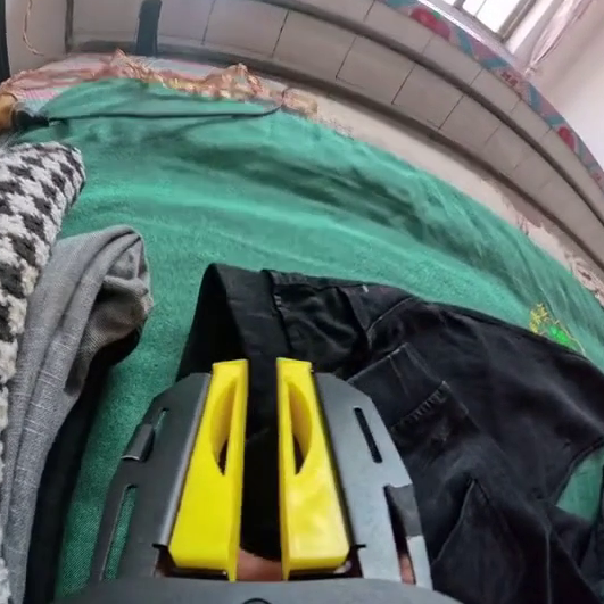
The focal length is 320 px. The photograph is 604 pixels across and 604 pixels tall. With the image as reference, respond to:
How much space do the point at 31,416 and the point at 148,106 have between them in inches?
19.75

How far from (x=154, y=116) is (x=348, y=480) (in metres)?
0.55

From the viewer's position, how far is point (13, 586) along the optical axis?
2.69 inches

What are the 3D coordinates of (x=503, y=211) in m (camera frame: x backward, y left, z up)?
(-0.872, -0.607, 0.297)

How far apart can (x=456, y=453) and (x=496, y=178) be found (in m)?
1.81

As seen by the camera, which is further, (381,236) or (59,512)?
(381,236)

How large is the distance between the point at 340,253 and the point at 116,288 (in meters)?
0.30

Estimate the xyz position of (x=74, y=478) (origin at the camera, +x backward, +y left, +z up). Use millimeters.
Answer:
(-152, 148, -109)

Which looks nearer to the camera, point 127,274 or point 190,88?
point 127,274

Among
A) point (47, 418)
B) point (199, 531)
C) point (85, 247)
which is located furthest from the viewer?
point (85, 247)

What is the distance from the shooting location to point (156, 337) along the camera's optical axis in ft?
0.86

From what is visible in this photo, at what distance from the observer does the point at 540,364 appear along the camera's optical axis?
45.9 cm

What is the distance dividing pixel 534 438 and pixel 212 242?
1.634ft

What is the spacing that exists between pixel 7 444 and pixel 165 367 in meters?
0.15

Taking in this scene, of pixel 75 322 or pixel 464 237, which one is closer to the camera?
pixel 75 322

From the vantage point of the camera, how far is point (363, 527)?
6.0cm

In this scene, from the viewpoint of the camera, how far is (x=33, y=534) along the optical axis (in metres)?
0.11

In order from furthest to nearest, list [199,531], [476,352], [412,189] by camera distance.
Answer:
1. [412,189]
2. [476,352]
3. [199,531]

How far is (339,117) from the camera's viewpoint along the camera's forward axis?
0.73 meters

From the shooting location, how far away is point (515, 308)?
564 millimetres

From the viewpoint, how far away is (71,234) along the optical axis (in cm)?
28.4

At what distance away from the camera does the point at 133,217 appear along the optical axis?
1.082 feet

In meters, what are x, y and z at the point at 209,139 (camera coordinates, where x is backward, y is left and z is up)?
(-0.449, 0.130, 0.251)
